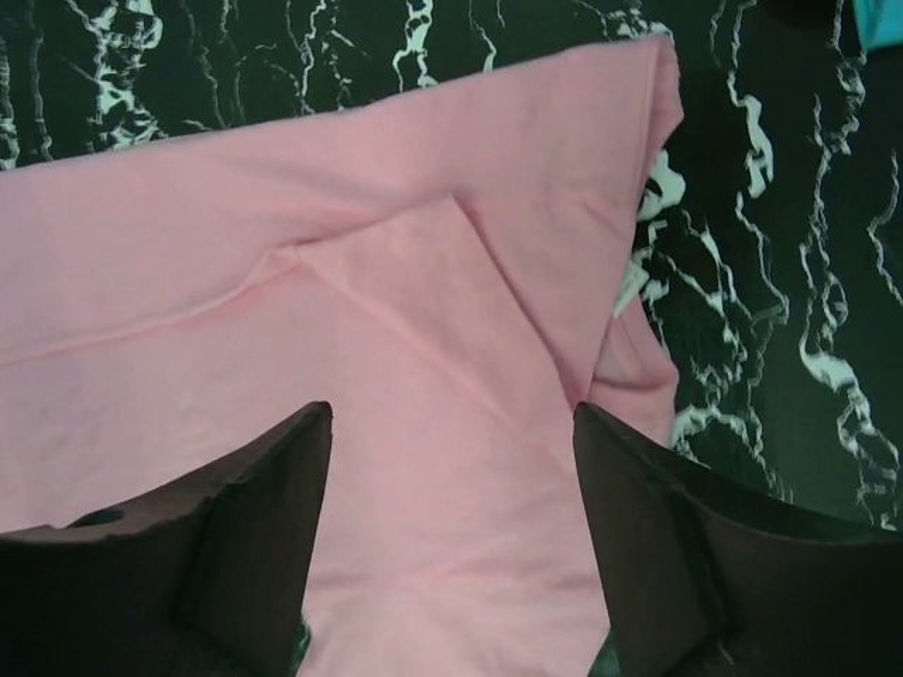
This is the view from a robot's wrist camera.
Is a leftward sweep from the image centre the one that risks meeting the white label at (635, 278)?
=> no
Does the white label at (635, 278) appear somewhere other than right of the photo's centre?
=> no
